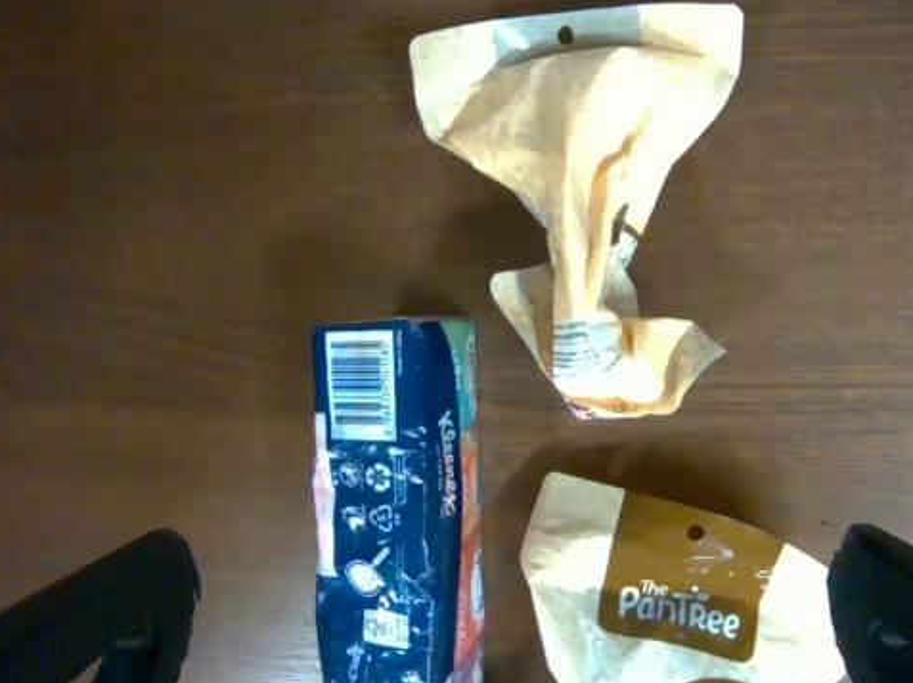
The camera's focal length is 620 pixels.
[request] Move the end effector until it points at the pale packet near x=571, y=96 — how far in each direction, sideways and vertical? [centimetres] Roughly is fine. Write numbers in words.
[reply] right: two centimetres, then up: five centimetres
[request] You're trying to reach the beige bag near x=680, y=599. Move left or right?
[reply] right
[request] Looking at the wrist camera feed, what's the up/down separation between the beige bag near x=680, y=599 and the gripper's pointing line? [centimetres] Roughly is fine. Write numbers in words.
[reply] down: fifteen centimetres
